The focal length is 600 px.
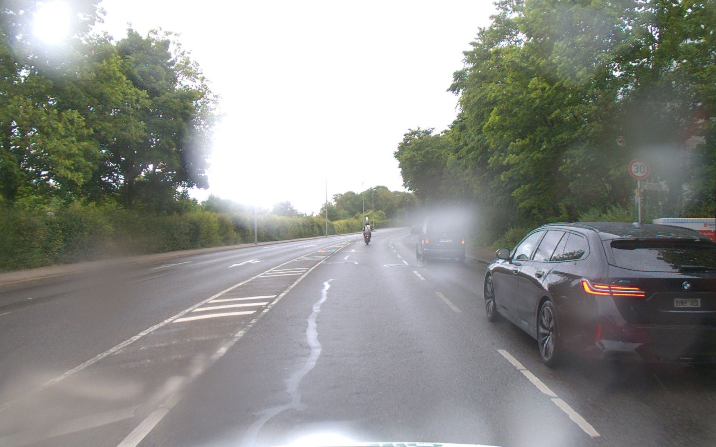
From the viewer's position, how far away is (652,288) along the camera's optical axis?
16.7ft

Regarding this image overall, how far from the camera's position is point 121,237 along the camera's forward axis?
28.1m

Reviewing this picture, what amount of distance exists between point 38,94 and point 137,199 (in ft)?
36.4

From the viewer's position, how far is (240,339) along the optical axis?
7.35 metres

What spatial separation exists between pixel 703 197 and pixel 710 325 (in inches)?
614

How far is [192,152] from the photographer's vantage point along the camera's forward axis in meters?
32.7

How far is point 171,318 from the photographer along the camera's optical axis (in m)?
8.55

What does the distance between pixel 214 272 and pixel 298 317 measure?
9.24 meters

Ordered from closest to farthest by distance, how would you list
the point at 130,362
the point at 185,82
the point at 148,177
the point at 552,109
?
1. the point at 130,362
2. the point at 552,109
3. the point at 185,82
4. the point at 148,177

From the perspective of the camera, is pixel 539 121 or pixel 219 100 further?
pixel 219 100

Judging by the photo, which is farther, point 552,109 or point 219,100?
point 219,100

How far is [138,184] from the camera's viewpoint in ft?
112

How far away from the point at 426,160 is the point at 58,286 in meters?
39.3

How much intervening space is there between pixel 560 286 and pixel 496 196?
28.5m

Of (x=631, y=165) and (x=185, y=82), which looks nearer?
(x=631, y=165)

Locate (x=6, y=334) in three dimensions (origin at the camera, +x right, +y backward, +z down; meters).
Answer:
(-4.74, -7.99, 1.45)

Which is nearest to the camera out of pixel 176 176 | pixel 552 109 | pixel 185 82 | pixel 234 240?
pixel 552 109

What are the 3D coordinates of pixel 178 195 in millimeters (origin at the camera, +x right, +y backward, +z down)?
(-12855, -41742, -1611)

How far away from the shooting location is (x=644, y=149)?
19644 mm

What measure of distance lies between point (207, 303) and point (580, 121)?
595 inches

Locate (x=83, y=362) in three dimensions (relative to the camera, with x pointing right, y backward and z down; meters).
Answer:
(-2.80, -6.03, 1.36)

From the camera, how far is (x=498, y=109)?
2189cm

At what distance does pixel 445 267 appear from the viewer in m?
19.3
